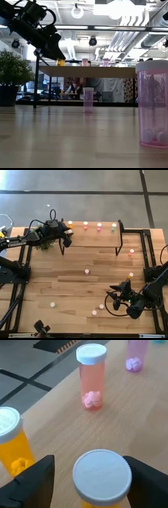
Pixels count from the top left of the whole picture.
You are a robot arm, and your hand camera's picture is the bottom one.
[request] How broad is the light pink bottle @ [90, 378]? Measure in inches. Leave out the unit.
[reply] 0.9
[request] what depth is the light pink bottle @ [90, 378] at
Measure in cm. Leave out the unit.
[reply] 17.8
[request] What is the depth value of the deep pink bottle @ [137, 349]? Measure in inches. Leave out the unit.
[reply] 8.9
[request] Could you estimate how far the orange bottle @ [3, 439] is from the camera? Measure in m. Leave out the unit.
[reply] 0.109
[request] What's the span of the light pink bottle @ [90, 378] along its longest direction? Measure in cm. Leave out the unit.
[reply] 6.6
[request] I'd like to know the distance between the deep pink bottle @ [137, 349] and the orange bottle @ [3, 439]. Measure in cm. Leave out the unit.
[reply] 19.7
